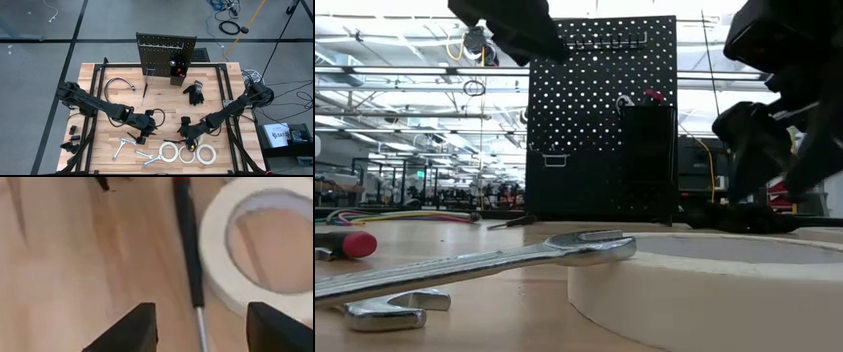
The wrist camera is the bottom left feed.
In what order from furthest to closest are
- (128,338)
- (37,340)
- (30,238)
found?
(30,238) > (37,340) > (128,338)

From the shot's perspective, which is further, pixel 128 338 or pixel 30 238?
pixel 30 238

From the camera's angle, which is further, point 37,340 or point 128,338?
point 37,340

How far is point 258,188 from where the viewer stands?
275mm

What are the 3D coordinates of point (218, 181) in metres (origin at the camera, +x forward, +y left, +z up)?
(0.301, -0.048, 0.066)

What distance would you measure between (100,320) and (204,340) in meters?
0.069

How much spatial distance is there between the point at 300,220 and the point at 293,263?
37mm

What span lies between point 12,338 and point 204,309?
126 millimetres

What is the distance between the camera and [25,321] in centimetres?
25.6

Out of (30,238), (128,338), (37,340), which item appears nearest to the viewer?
(128,338)

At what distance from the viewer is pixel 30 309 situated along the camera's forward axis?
0.260m

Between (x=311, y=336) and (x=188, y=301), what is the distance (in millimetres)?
180

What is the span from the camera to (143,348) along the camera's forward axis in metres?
0.079

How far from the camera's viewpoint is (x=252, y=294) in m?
0.243

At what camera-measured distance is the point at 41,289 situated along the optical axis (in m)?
0.265

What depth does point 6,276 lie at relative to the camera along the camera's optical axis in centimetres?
26.9

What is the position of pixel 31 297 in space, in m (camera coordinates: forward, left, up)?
(0.263, 0.083, -0.022)

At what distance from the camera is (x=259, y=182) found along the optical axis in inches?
10.92

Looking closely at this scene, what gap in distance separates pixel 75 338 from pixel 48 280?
0.151 feet

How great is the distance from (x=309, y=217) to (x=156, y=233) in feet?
0.373

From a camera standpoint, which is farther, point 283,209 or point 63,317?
point 283,209

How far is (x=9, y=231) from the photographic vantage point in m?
0.284

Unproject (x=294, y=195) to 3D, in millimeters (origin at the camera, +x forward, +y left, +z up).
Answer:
(276, -100, 50)
